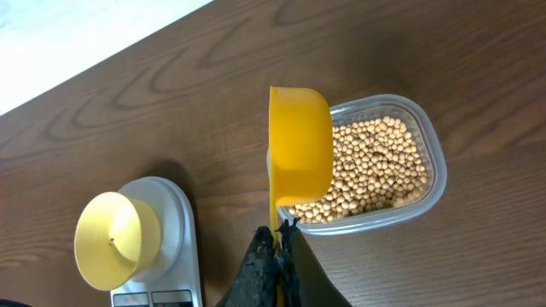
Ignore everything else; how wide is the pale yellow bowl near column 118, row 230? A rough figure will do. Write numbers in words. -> Twelve centimetres.
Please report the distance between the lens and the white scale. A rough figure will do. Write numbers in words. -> Thirty-seven centimetres.
